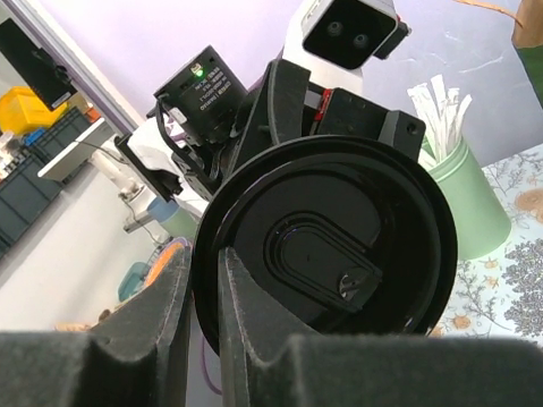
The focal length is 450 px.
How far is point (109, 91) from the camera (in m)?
0.849
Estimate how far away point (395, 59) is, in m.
0.699
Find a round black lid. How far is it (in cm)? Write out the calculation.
Position in the image: (339, 226)
Edge pixels: (195, 249), (453, 227)
Span in the image = sqrt((453 - 195)^2 + (249 - 227)^2) = 259 px
Real span ≈ 8.5 cm
Depth = focal length * real span / span in the image = 450 * 8.5 / 259 = 14.8 cm
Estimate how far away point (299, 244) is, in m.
0.153
